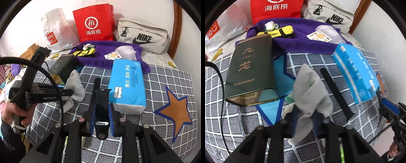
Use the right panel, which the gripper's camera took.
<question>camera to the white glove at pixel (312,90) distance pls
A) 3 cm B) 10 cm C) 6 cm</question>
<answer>B) 10 cm</answer>
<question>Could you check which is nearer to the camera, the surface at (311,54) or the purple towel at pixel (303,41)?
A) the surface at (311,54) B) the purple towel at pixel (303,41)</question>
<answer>B) the purple towel at pixel (303,41)</answer>
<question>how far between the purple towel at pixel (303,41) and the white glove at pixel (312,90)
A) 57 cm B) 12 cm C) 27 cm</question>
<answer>B) 12 cm</answer>
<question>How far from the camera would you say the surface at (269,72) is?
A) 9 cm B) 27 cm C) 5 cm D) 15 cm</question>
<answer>A) 9 cm</answer>
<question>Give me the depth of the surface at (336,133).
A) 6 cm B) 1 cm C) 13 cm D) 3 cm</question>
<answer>A) 6 cm</answer>
